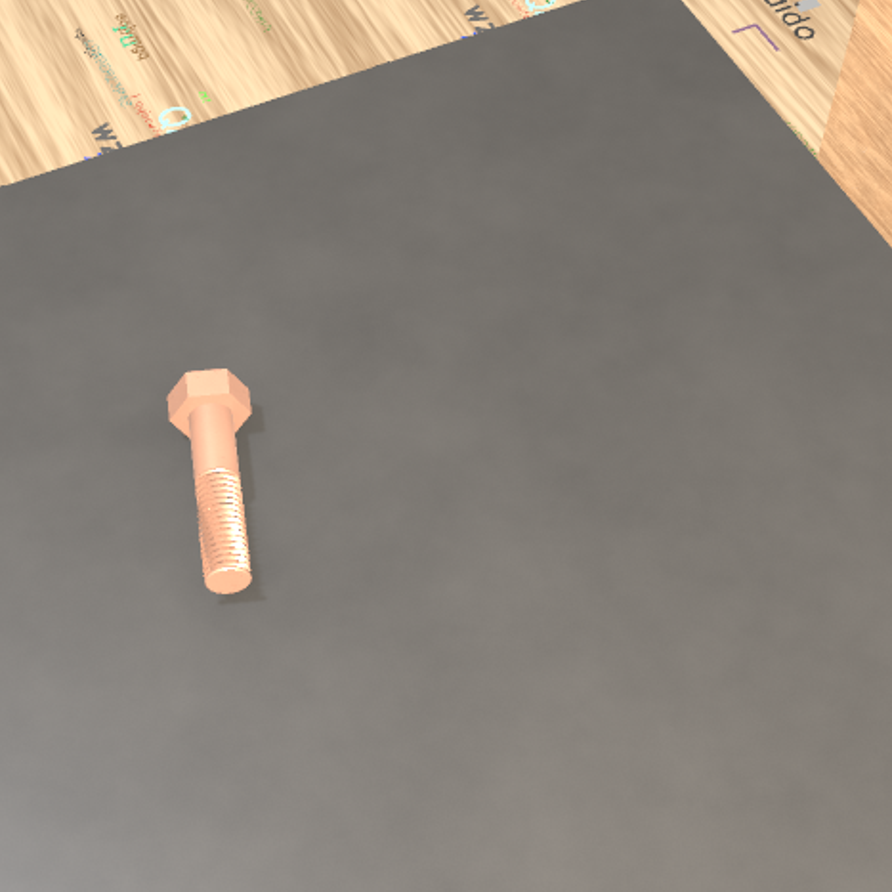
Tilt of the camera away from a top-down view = 37 degrees
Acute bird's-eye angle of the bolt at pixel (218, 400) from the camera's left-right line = 81 degrees
